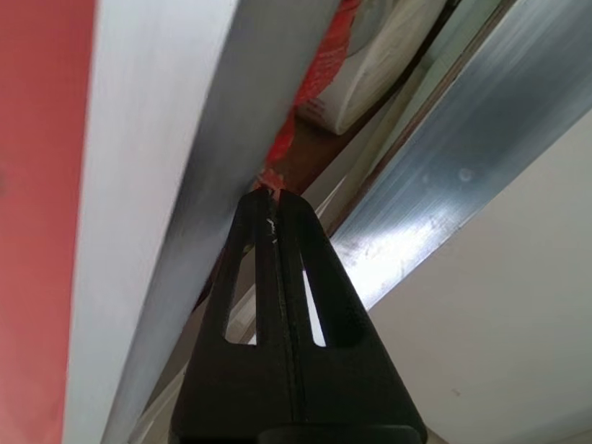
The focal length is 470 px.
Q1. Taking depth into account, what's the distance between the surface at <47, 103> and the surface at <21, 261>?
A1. ~77 millimetres

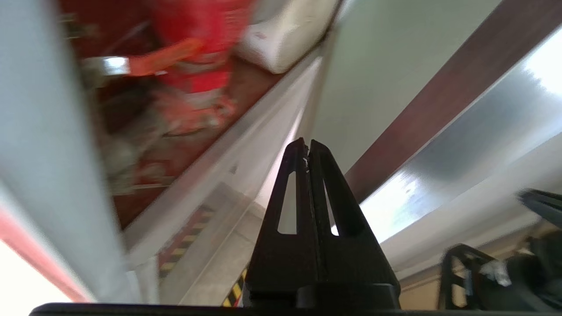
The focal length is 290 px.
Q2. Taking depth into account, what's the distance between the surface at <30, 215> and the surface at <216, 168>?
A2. ~248 millimetres

